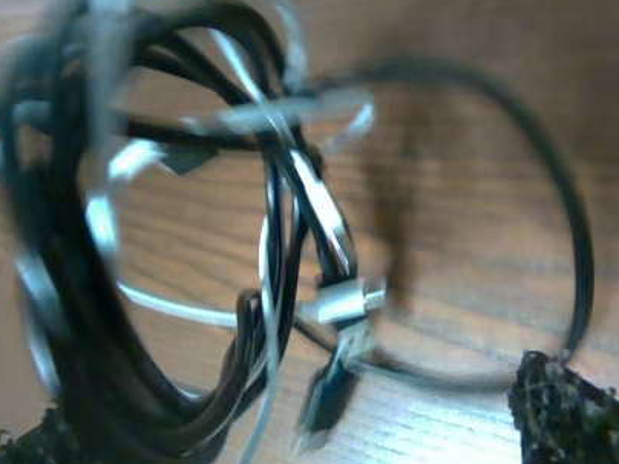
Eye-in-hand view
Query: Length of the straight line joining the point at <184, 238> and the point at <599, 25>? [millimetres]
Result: 210 mm.
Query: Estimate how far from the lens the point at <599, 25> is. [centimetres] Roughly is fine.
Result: 17 cm.
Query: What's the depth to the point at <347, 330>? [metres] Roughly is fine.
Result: 0.20 m.
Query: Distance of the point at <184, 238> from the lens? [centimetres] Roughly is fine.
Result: 27 cm.
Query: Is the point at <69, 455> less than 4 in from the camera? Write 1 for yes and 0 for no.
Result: 1
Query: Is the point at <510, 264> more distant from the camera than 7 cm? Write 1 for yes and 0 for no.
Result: 1
